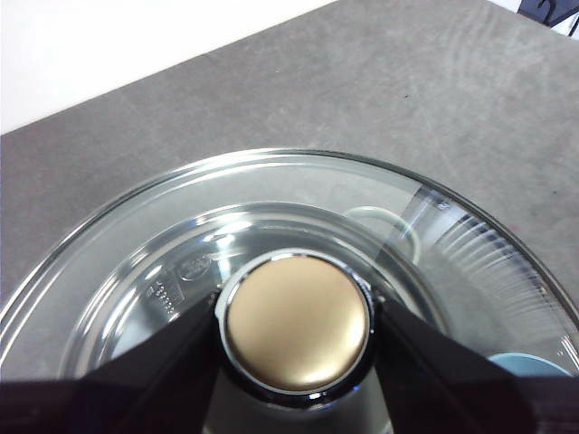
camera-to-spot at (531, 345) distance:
17 centimeters
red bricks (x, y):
red bricks not found
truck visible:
false
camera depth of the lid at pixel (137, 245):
18 centimeters
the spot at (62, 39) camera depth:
54 centimeters
